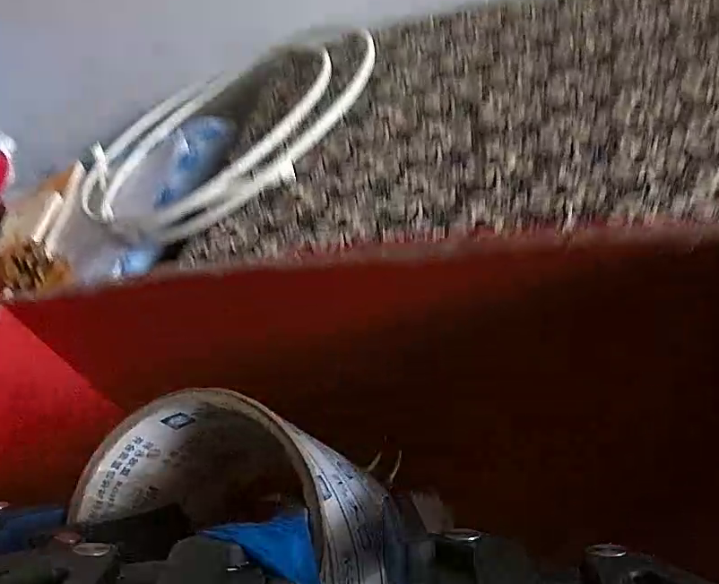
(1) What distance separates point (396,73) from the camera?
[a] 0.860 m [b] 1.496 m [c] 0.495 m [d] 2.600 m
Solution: c
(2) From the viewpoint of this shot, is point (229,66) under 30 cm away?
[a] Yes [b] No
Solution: b
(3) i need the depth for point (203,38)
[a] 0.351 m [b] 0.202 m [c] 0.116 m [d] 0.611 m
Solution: d
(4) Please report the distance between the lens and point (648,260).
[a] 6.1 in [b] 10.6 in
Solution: a
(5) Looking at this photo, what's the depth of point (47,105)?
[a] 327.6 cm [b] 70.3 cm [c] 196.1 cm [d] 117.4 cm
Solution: b
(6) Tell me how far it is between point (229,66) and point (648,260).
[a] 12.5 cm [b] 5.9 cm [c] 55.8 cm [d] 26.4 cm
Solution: c
